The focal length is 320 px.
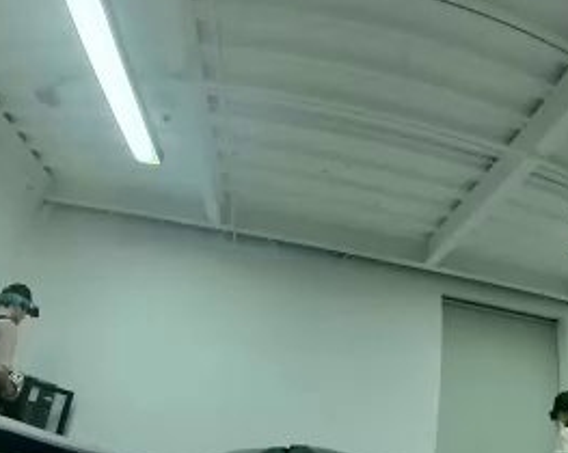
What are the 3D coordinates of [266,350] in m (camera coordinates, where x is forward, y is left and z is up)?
(2.217, 0.127, -0.884)

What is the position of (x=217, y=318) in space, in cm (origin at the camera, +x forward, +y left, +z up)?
(235.1, 50.7, -67.8)

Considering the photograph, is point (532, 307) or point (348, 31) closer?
point (348, 31)

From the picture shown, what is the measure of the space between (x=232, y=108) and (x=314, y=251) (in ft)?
4.084

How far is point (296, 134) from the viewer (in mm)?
1875

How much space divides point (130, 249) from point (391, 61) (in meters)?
2.381

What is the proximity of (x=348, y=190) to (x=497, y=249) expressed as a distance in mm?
1153

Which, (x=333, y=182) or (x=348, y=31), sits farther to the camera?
(x=333, y=182)

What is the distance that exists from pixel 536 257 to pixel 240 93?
2249mm

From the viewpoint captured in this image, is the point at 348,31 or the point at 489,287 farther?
the point at 489,287

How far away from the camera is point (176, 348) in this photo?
2259mm

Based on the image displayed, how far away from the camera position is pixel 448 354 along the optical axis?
2080mm

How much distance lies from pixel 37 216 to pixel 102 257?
3.377ft

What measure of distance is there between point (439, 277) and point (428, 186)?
834mm

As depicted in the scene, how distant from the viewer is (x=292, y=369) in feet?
7.027

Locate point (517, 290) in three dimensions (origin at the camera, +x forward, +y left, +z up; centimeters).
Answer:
(221.0, -183.6, -43.8)

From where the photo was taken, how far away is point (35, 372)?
2.200 metres

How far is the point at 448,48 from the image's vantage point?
126.0cm

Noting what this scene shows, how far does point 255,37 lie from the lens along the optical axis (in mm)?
1459

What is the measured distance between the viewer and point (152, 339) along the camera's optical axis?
2298mm

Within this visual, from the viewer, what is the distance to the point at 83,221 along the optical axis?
2.822m
